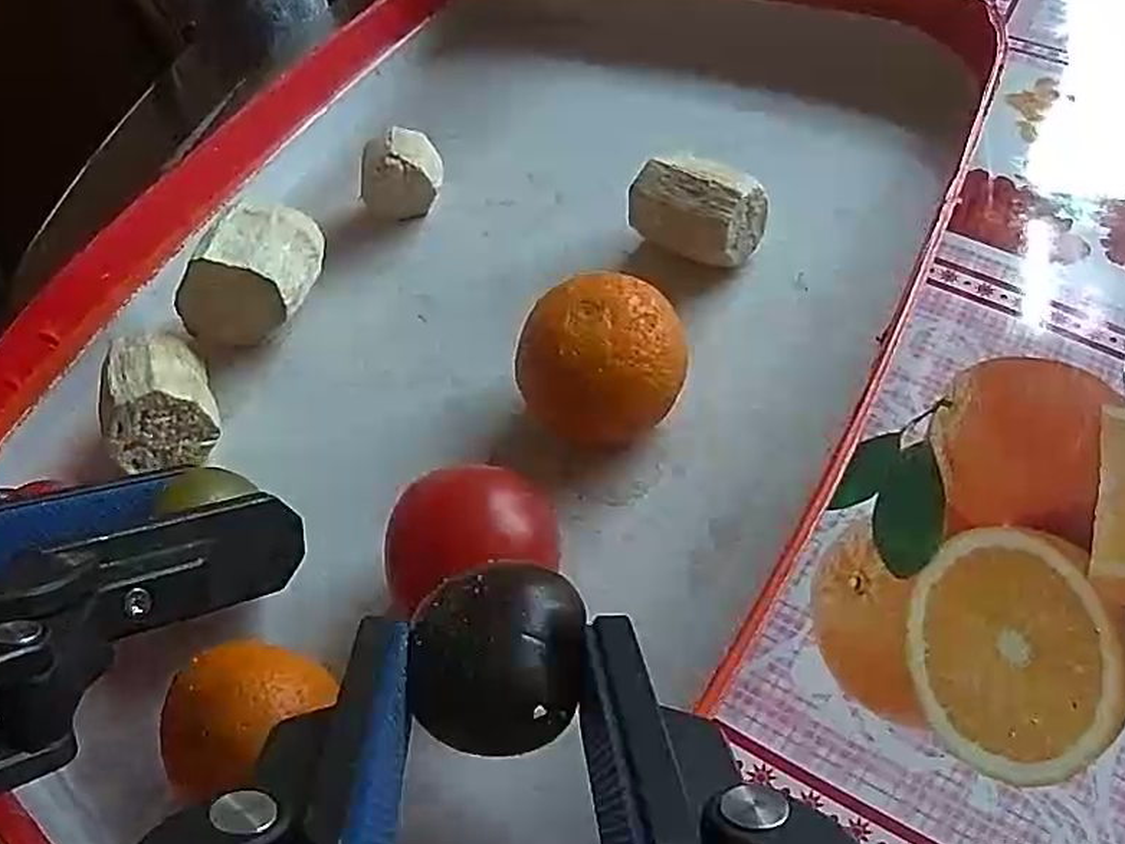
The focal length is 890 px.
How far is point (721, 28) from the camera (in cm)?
25.9
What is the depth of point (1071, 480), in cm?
14.7
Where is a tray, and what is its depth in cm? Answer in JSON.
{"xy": [548, 63], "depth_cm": 28.2}
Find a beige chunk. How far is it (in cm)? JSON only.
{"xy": [692, 206], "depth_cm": 19.1}
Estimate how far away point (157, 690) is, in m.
0.172
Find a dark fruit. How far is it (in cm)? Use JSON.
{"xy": [501, 634], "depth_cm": 11.2}
